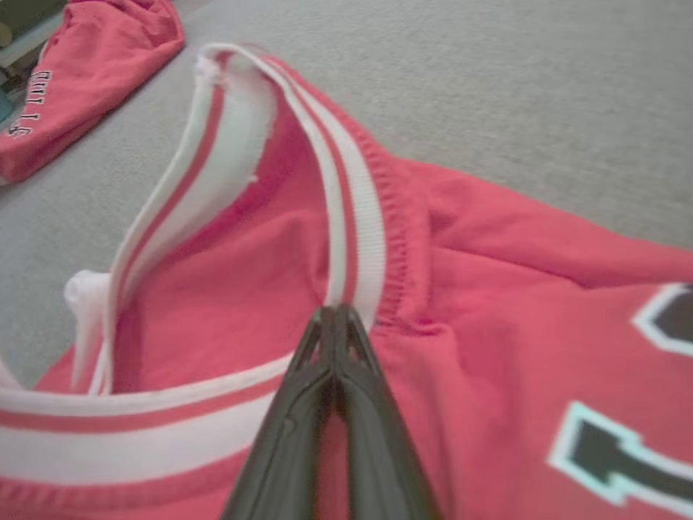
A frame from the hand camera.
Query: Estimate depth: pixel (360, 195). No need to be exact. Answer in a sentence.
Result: The distance between the lens and pixel (360, 195) is 0.11 metres.
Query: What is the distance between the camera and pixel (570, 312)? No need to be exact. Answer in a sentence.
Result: The depth at pixel (570, 312) is 0.08 metres.
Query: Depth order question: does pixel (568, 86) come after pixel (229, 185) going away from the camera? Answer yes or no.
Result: Yes
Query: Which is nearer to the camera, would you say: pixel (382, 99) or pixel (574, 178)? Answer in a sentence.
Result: Of pixel (574, 178) and pixel (382, 99), the one nearer the lens is pixel (574, 178).
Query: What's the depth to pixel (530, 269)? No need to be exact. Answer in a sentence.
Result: In this image, the depth of pixel (530, 269) is roughly 0.10 metres.
